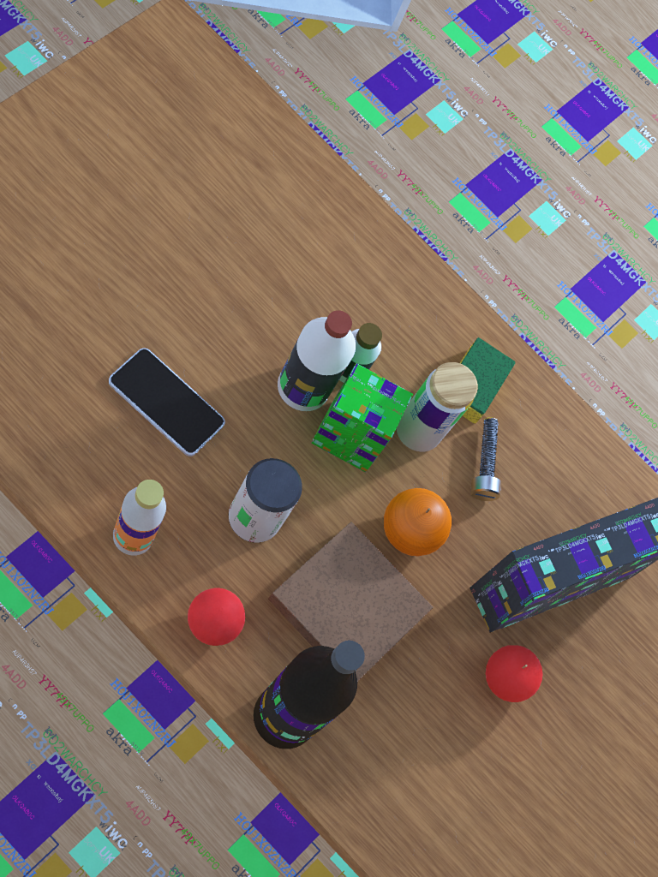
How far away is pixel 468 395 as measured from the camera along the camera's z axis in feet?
5.755

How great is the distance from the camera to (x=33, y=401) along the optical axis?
178.4 centimetres

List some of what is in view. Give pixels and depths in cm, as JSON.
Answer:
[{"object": "bottle", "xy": [308, 694], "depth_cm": 151.4}, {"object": "phone", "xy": [166, 402], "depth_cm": 181.6}]

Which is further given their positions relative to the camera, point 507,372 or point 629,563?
point 507,372

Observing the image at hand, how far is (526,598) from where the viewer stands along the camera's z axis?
5.560ft

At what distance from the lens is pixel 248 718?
170.2 cm

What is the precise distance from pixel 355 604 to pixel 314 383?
272mm

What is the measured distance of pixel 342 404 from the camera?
174.7 cm

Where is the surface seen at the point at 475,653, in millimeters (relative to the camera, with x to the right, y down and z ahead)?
(180, 264, 1799)

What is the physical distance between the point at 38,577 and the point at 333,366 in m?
0.889

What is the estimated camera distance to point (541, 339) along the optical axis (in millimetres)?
2831

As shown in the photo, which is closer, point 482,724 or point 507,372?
point 482,724

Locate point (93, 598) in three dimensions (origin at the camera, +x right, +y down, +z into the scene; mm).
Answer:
(-389, 265, 2433)

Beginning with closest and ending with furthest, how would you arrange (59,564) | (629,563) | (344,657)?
1. (344,657)
2. (629,563)
3. (59,564)

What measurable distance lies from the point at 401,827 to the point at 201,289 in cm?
71.7

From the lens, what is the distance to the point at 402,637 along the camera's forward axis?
5.759ft

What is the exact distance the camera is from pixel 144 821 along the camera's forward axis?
231.9cm

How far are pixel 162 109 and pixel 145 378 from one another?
0.404m
